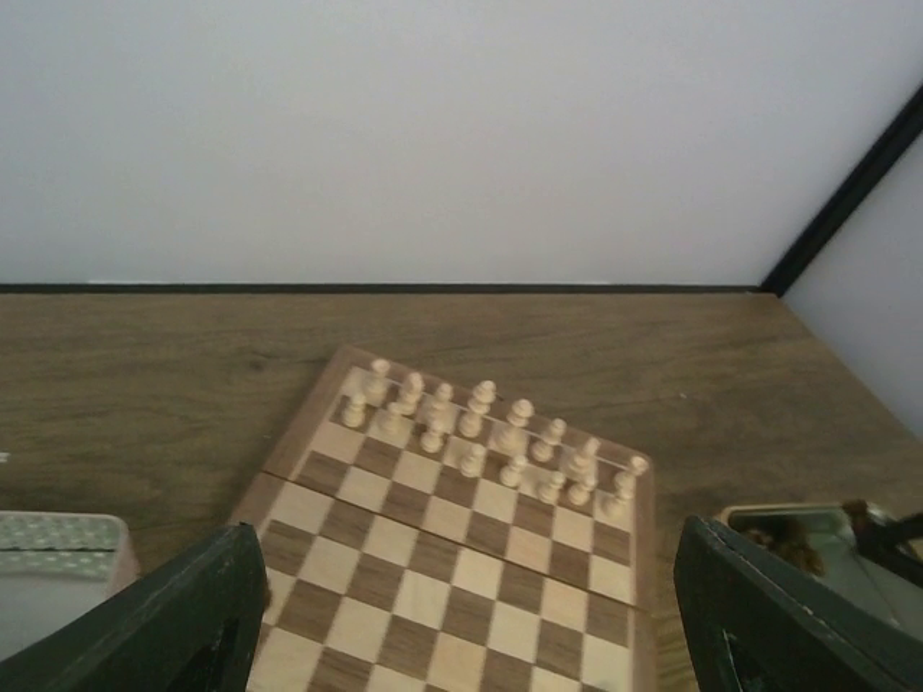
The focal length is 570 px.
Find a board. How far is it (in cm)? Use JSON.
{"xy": [418, 575], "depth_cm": 36.1}
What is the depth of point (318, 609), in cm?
33.0
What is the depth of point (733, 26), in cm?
54.1
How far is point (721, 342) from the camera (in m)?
0.702
